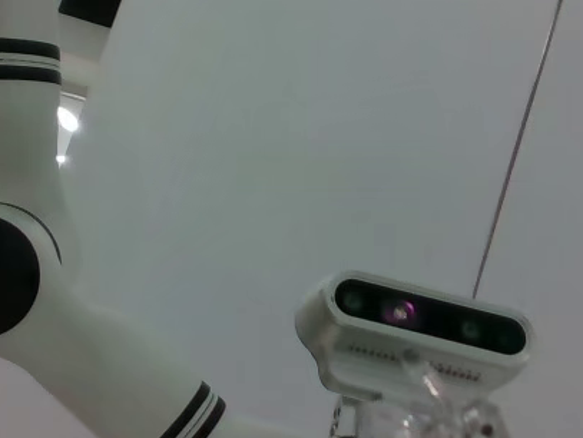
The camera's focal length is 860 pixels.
Seen from the camera, point 450,208 lies at a depth of 751 millimetres.
The range from the camera to point 560,183 is 746 millimetres.
Measured from the camera, the closer of point 567,15 and point 111,359 is point 111,359.
From the look of it, point 288,78 is 795 millimetres from the camera.
The distance between the lens and point 274,17 is 812 millimetres.
